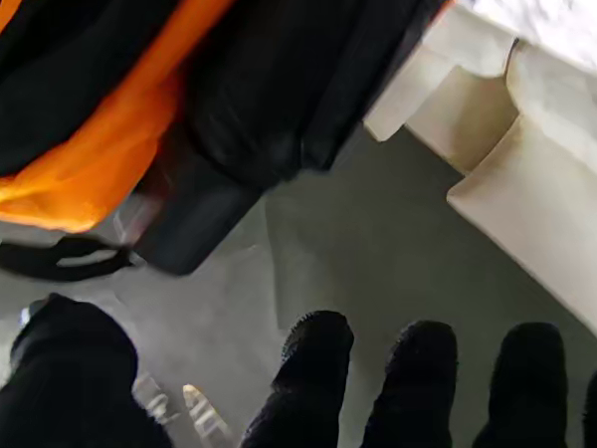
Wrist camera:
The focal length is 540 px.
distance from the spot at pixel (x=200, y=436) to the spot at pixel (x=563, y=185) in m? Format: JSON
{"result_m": 0.585}

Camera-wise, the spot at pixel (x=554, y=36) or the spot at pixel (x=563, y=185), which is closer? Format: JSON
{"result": "spot at pixel (x=554, y=36)"}

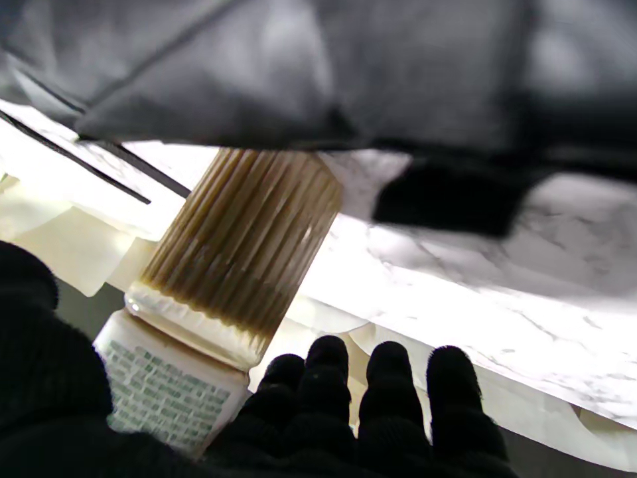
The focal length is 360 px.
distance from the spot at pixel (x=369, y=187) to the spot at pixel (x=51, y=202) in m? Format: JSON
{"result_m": 0.904}

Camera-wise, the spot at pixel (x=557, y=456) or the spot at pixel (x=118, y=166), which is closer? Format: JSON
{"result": "spot at pixel (x=118, y=166)"}

